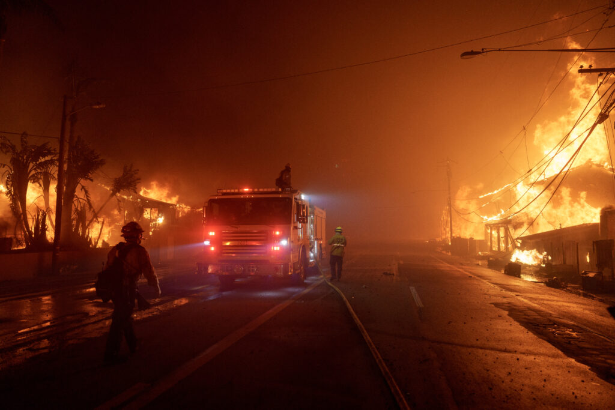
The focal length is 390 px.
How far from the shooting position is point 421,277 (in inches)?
621

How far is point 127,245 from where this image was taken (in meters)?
5.24

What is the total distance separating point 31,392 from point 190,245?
3083 centimetres

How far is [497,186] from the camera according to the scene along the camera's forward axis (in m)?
70.5

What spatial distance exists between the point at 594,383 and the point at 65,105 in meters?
22.1

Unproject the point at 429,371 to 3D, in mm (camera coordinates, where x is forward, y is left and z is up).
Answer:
(4629, -1461, -2006)

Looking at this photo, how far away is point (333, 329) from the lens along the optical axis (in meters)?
6.65

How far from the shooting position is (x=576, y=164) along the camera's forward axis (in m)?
38.6

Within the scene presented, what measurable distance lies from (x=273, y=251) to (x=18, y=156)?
17.6 meters

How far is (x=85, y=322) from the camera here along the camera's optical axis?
7371 millimetres

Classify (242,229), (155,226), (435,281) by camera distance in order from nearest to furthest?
(242,229) → (435,281) → (155,226)

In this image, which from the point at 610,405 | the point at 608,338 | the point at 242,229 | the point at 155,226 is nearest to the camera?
the point at 610,405

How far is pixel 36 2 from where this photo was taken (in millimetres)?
16547

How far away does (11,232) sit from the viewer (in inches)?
1033

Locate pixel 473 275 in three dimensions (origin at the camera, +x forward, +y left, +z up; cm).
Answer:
(1744, -751, -321)

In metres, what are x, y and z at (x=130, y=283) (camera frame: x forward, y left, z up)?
(5.17, 2.38, -1.05)

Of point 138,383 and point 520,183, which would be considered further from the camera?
point 520,183

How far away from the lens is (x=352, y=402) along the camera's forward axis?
3707mm

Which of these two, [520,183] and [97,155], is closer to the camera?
[97,155]

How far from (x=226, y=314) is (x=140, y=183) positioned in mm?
48673

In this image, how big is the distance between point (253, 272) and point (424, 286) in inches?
227

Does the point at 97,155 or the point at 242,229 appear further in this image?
the point at 97,155

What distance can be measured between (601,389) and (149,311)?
785cm
